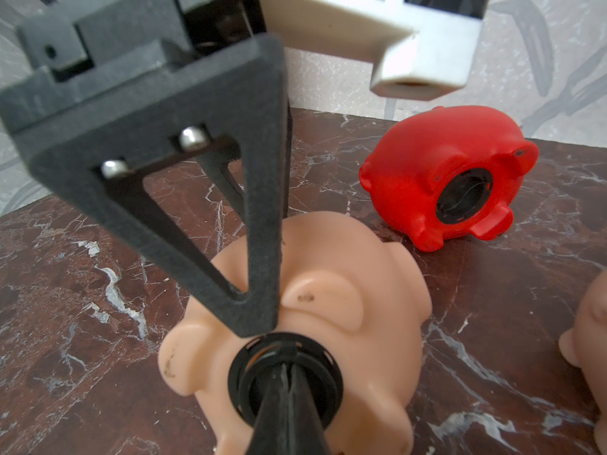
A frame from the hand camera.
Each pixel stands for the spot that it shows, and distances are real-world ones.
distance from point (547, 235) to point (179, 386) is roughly 30.5 cm
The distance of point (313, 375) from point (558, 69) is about 47.9 cm.
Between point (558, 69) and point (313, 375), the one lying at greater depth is point (558, 69).
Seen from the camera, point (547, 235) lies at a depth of 24.3 cm.
